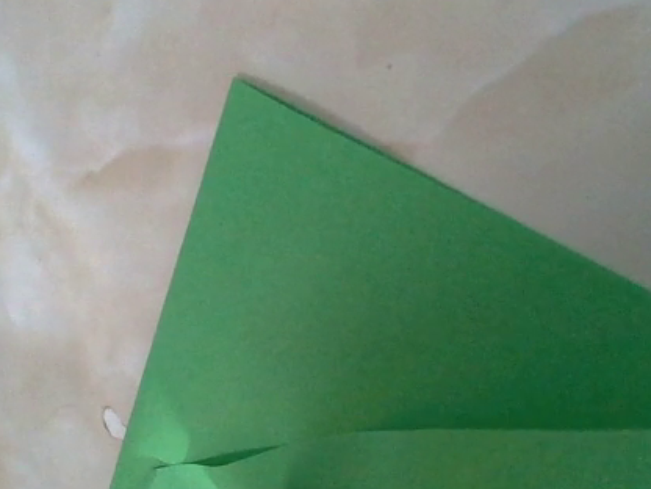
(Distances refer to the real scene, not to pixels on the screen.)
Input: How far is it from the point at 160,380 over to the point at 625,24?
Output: approx 8.0 centimetres
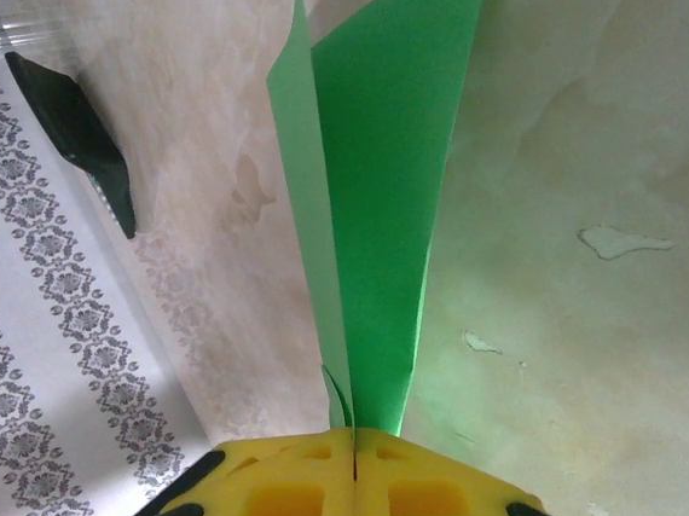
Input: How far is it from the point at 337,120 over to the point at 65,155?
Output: approx 31.0 centimetres
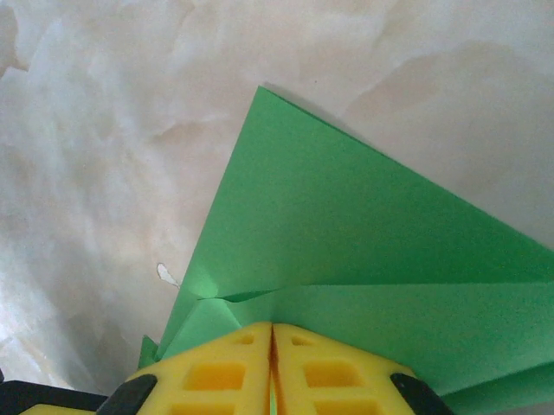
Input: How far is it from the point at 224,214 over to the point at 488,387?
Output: approx 7.0 centimetres
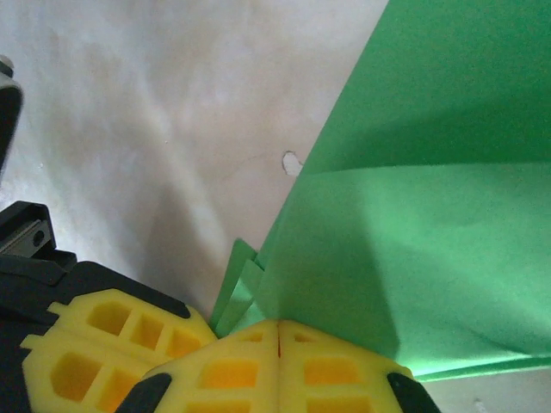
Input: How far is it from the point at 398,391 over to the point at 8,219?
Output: approx 13.0 centimetres
